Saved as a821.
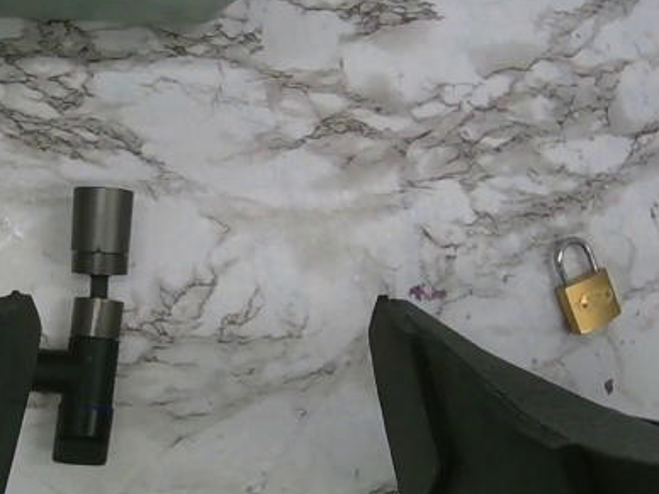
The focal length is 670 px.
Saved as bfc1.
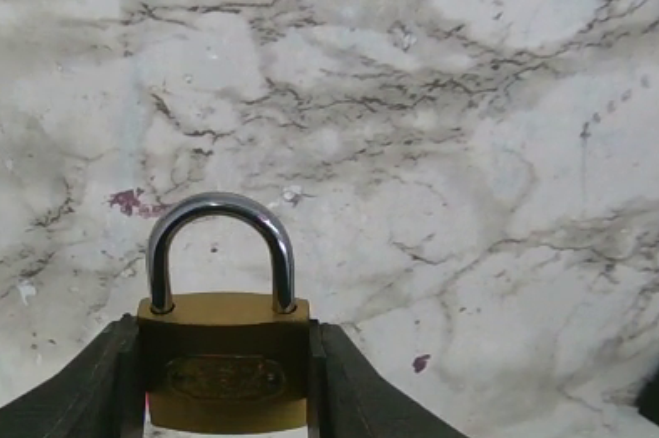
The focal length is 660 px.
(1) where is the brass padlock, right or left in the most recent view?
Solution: left
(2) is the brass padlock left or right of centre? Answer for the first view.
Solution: right
